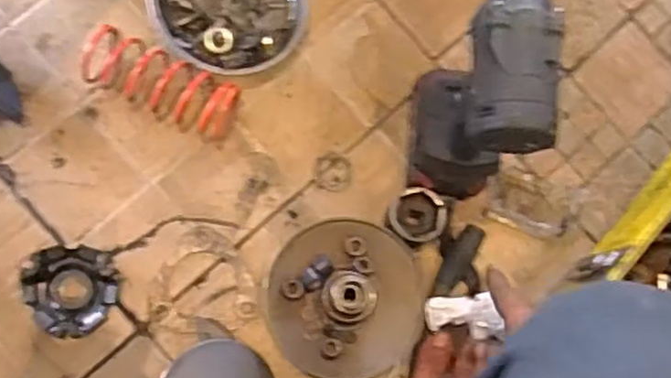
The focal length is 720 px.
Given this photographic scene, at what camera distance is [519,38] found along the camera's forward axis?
20.23 inches

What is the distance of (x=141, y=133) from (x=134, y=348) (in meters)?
0.21

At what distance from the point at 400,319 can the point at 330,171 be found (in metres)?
0.17

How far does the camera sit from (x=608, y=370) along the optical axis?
23.3 cm

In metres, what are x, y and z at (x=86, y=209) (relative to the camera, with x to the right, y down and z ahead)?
(-0.237, 0.023, 0.701)

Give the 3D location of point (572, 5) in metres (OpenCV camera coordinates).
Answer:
(0.255, -0.191, 0.802)

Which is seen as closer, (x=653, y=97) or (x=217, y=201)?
(x=217, y=201)

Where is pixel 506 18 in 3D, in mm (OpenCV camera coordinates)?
(119, -114, 519)

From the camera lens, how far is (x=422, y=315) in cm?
68.6

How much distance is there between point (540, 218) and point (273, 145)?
0.922 ft

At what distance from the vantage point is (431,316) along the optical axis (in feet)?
2.21

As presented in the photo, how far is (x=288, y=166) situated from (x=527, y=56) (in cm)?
29.2

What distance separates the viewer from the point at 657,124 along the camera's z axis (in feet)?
2.56

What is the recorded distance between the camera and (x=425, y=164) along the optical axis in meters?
0.68

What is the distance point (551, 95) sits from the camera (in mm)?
506

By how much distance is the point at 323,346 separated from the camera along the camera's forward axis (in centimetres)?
66.8

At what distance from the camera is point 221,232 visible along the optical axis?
0.71 m

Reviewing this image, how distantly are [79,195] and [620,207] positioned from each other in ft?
1.79

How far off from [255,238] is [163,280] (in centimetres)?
9.7
